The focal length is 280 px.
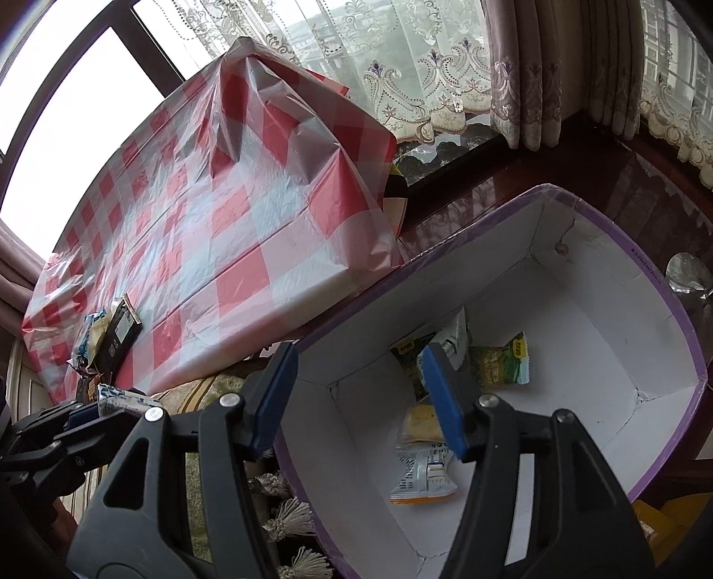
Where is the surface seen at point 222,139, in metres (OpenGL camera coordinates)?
(-0.190, 0.190, -0.308)

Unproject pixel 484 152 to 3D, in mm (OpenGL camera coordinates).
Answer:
(493, 496, -936)

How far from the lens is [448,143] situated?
38.76 inches

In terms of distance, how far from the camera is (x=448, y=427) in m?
0.076

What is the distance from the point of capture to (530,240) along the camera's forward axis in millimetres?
257

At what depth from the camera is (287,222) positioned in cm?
23.0

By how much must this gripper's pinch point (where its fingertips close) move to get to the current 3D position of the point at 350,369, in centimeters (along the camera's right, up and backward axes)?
(-1.2, -6.0, -14.9)

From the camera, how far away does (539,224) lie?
0.233m

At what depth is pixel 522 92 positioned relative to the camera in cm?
65.0

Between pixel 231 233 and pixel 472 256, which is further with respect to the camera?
pixel 231 233

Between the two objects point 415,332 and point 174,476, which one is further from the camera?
point 415,332

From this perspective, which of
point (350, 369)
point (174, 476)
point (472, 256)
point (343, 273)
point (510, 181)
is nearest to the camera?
point (174, 476)

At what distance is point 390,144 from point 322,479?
456 mm

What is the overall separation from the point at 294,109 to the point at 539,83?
89.1 centimetres

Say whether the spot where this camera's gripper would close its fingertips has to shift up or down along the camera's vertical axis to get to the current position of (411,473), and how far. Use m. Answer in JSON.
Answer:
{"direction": "down", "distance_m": 0.138}

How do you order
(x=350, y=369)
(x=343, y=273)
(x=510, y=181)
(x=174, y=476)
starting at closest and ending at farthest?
(x=174, y=476) < (x=343, y=273) < (x=350, y=369) < (x=510, y=181)

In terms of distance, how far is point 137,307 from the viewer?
0.279 metres

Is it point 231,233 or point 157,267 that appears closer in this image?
point 231,233

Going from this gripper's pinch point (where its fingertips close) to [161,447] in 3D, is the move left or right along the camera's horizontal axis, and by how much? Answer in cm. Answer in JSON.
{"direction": "left", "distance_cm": 5.6}

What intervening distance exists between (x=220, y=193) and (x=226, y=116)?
104mm

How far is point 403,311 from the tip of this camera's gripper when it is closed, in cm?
11.7

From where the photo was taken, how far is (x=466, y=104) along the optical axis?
0.860 m

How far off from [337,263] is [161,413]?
0.475ft

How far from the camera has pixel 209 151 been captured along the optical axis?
13.98 inches

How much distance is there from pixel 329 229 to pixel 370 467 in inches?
9.14

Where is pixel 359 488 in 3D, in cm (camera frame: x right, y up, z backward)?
(-0.2, -19.8, -20.0)

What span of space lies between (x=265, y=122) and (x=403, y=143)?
876 millimetres
